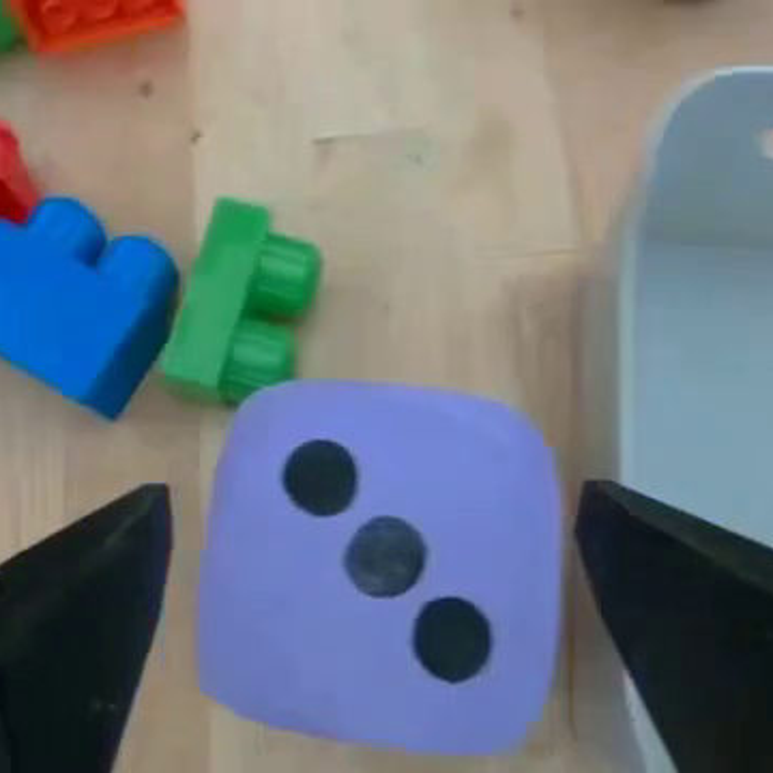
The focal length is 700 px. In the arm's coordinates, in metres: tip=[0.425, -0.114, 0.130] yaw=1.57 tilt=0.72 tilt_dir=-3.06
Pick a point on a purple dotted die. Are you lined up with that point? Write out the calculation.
Purple dotted die: pixel (381, 600)
Where the gripper would land, going straight down: (368, 547)
Gap right in the picture ≈ 0.003 m
Gap up in the picture ≈ -0.011 m
Picture right, in the arm's axes = (cos(yaw), sin(yaw)) = (cos(1.57), sin(1.57)) = (0.001, 1.000)
Picture up, in the arm's axes = (-sin(yaw), cos(yaw)) = (-1.000, 0.001)
Move = gap right × picture right + gap up × picture up = 0.003 × (0.001, 1.000) + (-0.011) × (-1.000, 0.001) = (0.011, 0.003) m
New position = tip + move = (0.425, -0.114) + (0.011, 0.003) = (0.436, -0.111) m
Length of the move = √(0.011² + 0.003²) = 0.011 m
Lined up (within 0.02 m)? 0.011 < 0.02, so yes
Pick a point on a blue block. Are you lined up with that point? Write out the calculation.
Blue block: pixel (56, 297)
Where the gripper would land, going straight down: (368, 547)
Gap right in the picture ≈ -0.097 m
Gap up in the picture ≈ 0.085 m
Picture right, in the arm's axes = (cos(yaw), sin(yaw)) = (cos(1.57), sin(1.57)) = (0.001, 1.000)
Picture up, in the arm's axes = (-sin(yaw), cos(yaw)) = (-1.000, 0.001)
Move = gap right × picture right + gap up × picture up = -0.097 × (0.001, 1.000) + 0.085 × (-1.000, 0.001) = (-0.085, -0.097) m
New position = tip + move = (0.425, -0.114) + (-0.085, -0.097) = (0.340, -0.211) m
Length of the move = √((-0.085)² + (-0.097)²) = 0.129 m
Lined up (within 0.02 m)? 0.129 ≥ 0.02, so no
